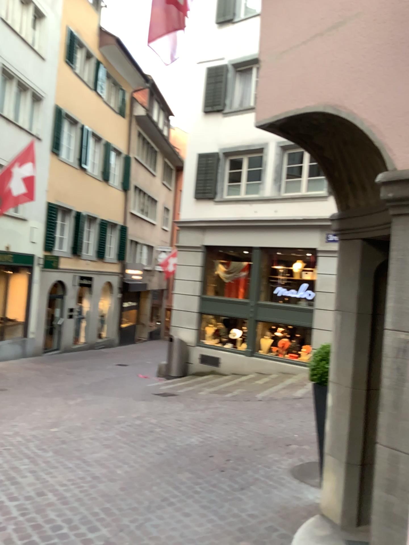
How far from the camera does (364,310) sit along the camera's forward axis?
316 centimetres

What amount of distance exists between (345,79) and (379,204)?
0.85m

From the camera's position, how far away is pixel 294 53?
2.59 m

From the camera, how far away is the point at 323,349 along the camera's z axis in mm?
3820

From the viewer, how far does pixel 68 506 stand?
3.52m

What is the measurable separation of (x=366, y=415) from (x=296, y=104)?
2.13 m

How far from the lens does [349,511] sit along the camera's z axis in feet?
10.2

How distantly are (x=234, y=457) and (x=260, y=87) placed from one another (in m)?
3.67

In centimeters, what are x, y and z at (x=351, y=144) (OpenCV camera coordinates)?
(91, -78, 282)

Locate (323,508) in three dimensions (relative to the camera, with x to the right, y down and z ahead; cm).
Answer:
(84, 169, 324)

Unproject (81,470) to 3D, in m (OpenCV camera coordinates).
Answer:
(-1.14, 1.83, 4.18)

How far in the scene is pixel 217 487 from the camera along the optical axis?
13.3ft

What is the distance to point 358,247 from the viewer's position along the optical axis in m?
3.19

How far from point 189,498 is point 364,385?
5.86 feet

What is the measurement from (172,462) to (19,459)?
1.46m

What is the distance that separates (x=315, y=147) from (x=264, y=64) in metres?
0.66

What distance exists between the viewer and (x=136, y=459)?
179 inches

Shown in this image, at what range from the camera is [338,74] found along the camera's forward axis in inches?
92.5
